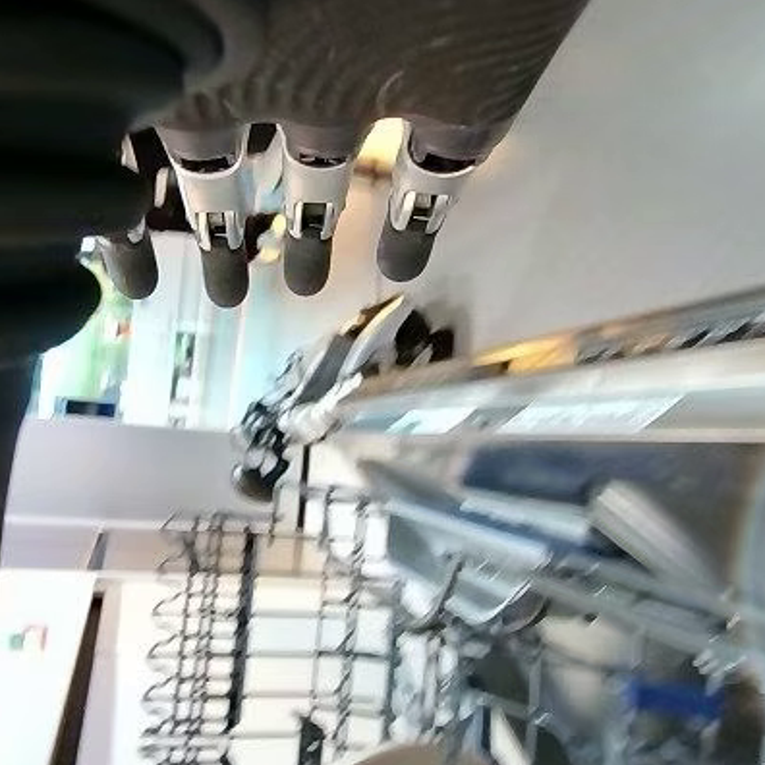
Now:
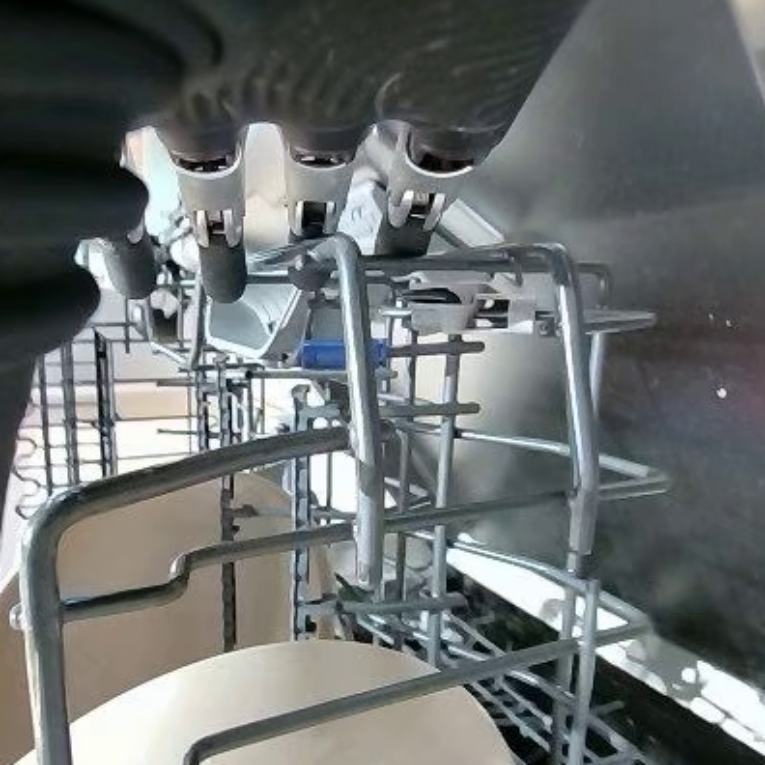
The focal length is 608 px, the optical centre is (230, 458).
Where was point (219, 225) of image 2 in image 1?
on the gripper
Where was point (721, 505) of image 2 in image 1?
out of view
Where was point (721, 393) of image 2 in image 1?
out of view
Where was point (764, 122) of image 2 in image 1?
out of view
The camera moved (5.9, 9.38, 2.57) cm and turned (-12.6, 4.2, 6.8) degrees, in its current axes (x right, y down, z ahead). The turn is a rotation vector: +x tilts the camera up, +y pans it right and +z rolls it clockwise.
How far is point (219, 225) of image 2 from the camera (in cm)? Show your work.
Match in image 1: it moves with the camera, so can't triangulate
Depth ~ 15.8 cm
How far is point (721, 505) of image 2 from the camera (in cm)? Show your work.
Match in image 1: out of view, so can't triangulate
Depth ~ 23.0 cm
